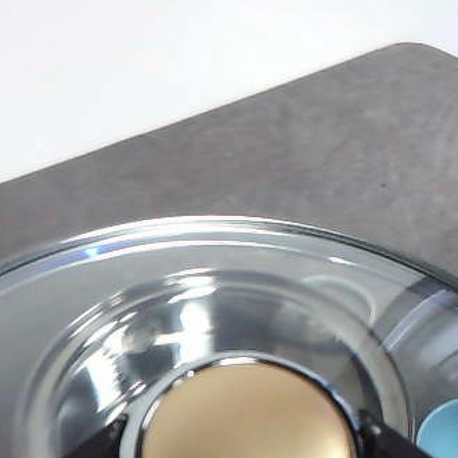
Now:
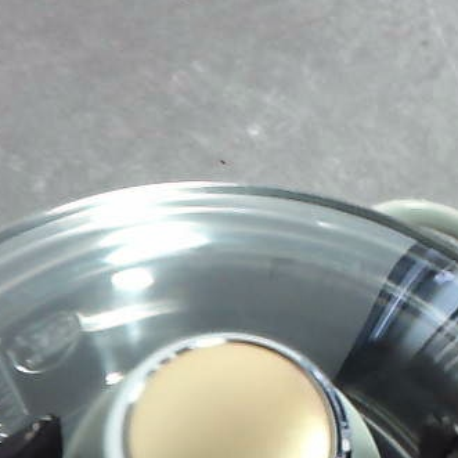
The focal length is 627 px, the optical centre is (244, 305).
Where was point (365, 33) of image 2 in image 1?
[345, 178]
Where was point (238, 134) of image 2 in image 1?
hidden
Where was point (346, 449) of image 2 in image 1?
moved
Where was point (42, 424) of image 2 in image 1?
on the gripper
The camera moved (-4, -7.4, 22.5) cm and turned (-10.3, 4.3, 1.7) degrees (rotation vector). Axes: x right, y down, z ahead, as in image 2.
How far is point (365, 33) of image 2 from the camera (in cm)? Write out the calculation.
Match in image 1: (345, 178)
Lens distortion: small
With the camera's turn undone = (345, 178) rotated by (10.3, -4.3, -1.7) degrees = (296, 54)
Disparity in x = 296 − 365 = -69 px
Pixels from centre = 296 − 244 = 52 px
Depth = (focal length × move right − pixels from centre × move ahead) ÷ disparity = (627 × (-4) − 52 × 22.5) ÷ (-69) = (-2508 − 1170) ÷ (-69) = -3678 ÷ (-69) = 53.3 cm
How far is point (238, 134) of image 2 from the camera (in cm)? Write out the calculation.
Match in image 1: hidden, so can't triangulate
Estimated depth ≈ 45.4 cm
